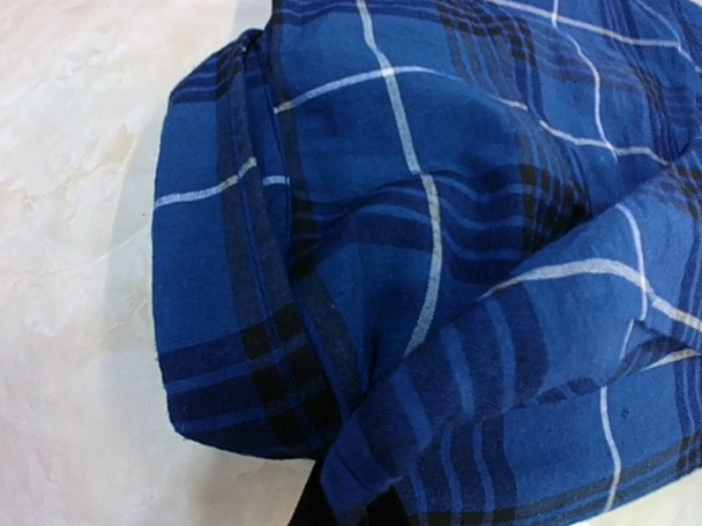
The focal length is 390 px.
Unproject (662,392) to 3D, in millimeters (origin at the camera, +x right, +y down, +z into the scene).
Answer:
(118, 50, 112)

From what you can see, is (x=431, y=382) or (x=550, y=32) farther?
(x=550, y=32)

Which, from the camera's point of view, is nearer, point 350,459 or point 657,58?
point 350,459

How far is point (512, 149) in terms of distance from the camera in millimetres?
122

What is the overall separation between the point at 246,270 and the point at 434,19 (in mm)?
128

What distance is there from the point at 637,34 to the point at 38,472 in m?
0.414

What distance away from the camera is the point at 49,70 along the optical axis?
0.156 meters

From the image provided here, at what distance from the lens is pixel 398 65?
4.85 inches

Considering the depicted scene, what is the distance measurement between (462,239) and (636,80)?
0.174 m

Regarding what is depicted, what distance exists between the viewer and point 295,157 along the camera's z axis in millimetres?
122

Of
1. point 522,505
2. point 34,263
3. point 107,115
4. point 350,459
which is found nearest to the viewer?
point 350,459

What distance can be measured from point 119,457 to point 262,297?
9.1cm

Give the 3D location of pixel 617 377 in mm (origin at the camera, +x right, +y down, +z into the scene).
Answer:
(92, 40, 110)

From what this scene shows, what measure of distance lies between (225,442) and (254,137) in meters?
0.093

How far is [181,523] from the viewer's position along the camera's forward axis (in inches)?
4.48

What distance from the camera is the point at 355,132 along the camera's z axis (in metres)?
0.122

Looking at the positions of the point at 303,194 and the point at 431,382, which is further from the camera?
the point at 303,194

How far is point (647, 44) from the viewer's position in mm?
187

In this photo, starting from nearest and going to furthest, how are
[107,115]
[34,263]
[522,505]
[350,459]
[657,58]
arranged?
[350,459]
[522,505]
[34,263]
[107,115]
[657,58]

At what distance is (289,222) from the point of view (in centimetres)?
11.9

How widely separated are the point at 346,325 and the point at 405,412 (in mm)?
30

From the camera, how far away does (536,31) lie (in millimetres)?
168

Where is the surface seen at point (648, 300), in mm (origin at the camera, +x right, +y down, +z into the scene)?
(99, 13, 104)
